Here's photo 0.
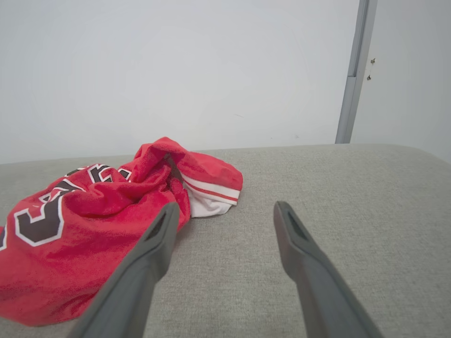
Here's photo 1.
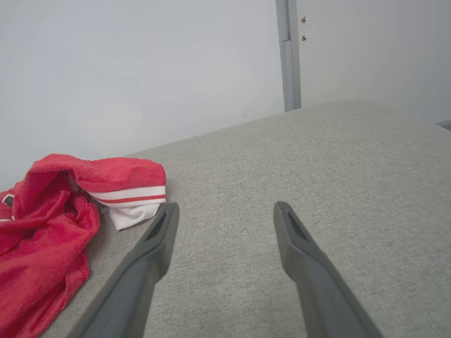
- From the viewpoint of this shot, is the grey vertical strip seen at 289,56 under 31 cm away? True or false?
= false
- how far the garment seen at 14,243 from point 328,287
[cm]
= 22
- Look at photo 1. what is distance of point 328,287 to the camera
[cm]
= 7
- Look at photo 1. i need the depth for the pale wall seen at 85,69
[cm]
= 45
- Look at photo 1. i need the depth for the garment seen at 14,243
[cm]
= 17
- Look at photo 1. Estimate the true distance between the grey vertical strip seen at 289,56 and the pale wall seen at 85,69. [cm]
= 45
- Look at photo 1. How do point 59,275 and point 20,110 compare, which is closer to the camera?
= point 59,275
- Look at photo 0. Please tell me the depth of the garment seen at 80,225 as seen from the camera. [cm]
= 17
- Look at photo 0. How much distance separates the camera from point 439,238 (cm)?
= 23
